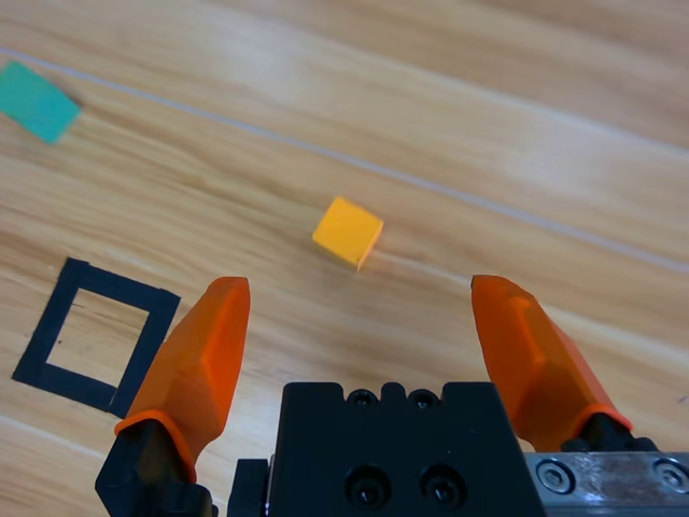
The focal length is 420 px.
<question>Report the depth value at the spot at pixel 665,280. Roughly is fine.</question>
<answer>34cm.</answer>
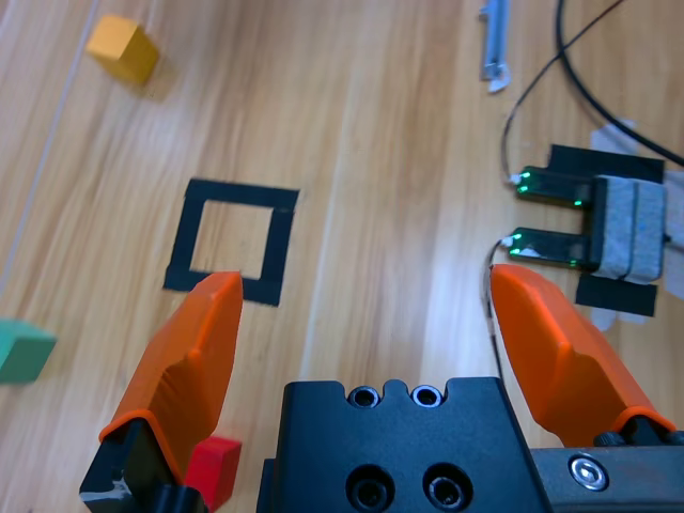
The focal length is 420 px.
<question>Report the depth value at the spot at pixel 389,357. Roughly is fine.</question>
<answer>32cm.</answer>
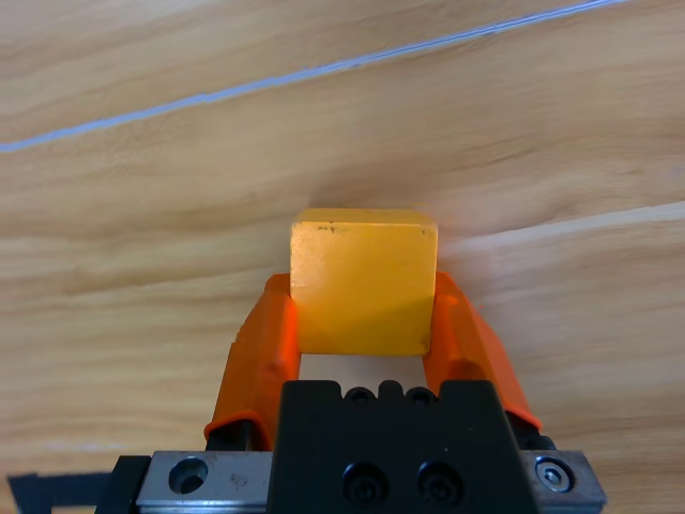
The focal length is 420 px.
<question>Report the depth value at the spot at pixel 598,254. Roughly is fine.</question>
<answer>14cm.</answer>
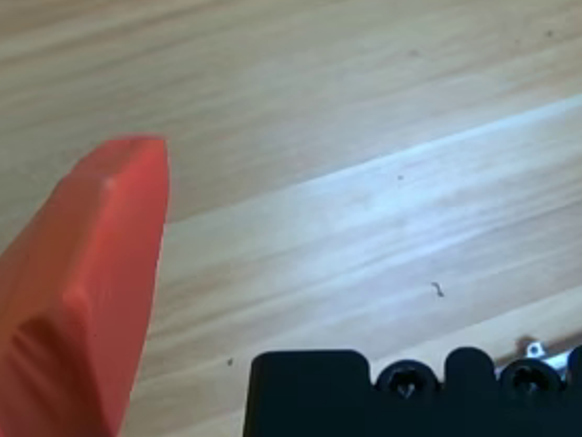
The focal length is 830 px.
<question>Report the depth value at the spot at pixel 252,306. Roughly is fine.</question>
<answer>40cm.</answer>
